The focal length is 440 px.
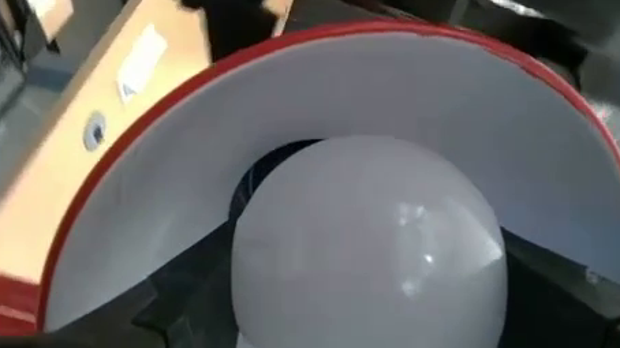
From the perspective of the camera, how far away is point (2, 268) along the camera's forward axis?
64.0 centimetres

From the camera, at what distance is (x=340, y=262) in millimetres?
76

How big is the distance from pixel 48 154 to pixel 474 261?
767 mm

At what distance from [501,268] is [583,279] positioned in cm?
1.3

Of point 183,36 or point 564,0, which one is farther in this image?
point 183,36

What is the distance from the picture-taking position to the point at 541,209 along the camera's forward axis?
4.07 inches

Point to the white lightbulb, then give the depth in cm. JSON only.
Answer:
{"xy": [369, 242], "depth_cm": 7.6}

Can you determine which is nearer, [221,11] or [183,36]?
[221,11]

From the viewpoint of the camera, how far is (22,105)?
661 mm

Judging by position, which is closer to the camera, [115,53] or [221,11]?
[221,11]

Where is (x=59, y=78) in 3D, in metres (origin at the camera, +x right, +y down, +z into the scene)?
(-0.423, -0.162, 0.735)

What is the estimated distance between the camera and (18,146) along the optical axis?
66.8 cm

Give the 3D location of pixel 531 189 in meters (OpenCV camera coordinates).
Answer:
(0.051, 0.003, 0.101)

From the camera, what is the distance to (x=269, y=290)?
0.258 ft

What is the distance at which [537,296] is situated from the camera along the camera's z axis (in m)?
0.071

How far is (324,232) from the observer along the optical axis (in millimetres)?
77

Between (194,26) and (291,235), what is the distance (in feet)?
4.083
